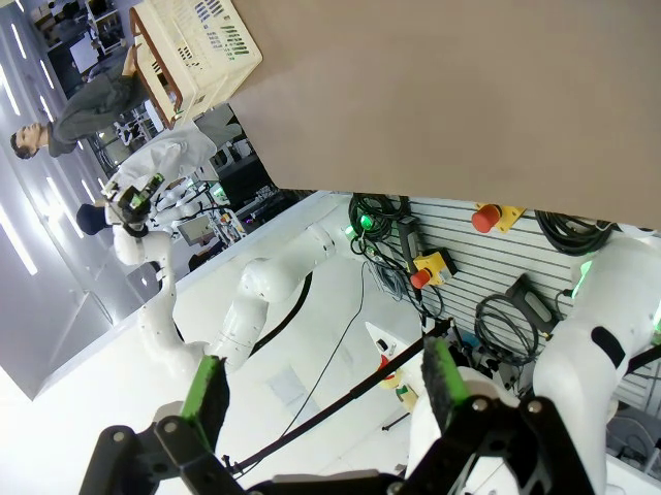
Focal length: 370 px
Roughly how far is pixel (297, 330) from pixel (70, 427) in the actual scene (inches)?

60.1

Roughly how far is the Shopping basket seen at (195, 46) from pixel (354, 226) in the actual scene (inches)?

24.5

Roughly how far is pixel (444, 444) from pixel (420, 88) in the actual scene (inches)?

17.7

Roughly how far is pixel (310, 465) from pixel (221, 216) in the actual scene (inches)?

87.6

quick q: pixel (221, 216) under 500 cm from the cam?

Yep.

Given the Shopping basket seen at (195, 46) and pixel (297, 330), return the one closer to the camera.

Shopping basket seen at (195, 46)

